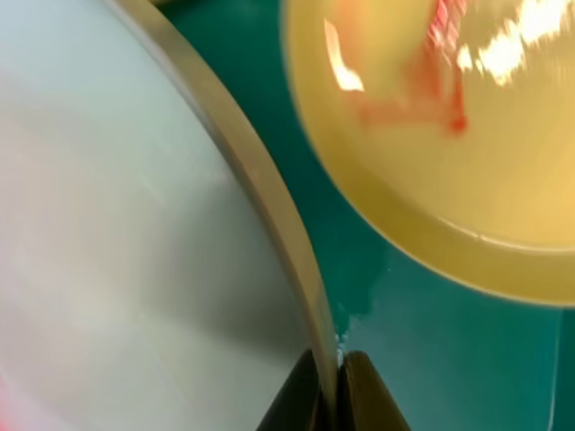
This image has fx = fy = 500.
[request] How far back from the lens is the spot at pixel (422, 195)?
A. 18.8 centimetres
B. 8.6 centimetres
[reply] A
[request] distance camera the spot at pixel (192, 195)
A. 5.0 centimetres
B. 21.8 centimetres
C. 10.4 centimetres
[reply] C
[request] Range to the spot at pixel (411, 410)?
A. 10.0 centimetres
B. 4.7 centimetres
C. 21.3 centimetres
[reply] C
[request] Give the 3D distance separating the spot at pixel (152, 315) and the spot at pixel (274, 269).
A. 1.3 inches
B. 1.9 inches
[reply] A
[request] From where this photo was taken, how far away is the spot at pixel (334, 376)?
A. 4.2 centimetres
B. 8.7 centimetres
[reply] B
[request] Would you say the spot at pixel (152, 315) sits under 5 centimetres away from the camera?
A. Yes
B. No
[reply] B
